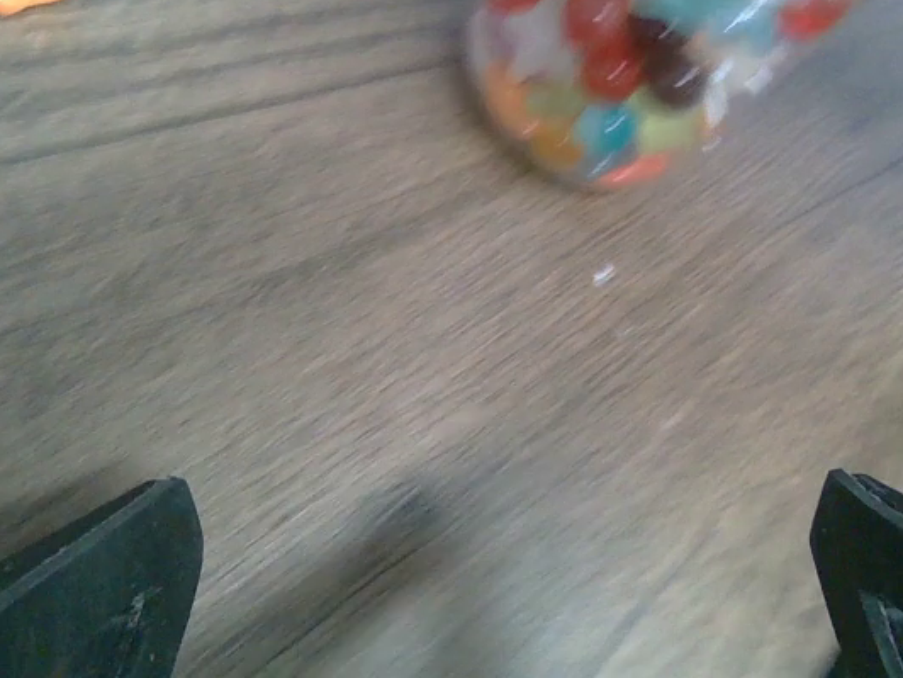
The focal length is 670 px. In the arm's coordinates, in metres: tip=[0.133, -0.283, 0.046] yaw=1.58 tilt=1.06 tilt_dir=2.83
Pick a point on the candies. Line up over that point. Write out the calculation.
Candies: pixel (632, 33)
Spot straight below the gripper: (421, 549)
Error right in the picture ≈ 0.021 m
Error up in the picture ≈ 0.096 m
Picture right, in the arm's axes = (cos(yaw), sin(yaw)) = (cos(1.58), sin(1.58)) = (-0.009, 1.000)
Picture up, in the arm's axes = (-sin(yaw), cos(yaw)) = (-1.000, -0.009)
Move = error right · picture right + error up · picture up = 0.021 · (-0.009, 1.000) + 0.096 · (-1.000, -0.009) = (-0.096, 0.020) m
Goal = tip + move = (0.133, -0.283) + (-0.096, 0.020) = (0.037, -0.263) m
Length of the move = √((-0.096)² + 0.020²) = 0.098 m
Lined up before moving (within 0.02 m)? 0.098 ≥ 0.02, so no
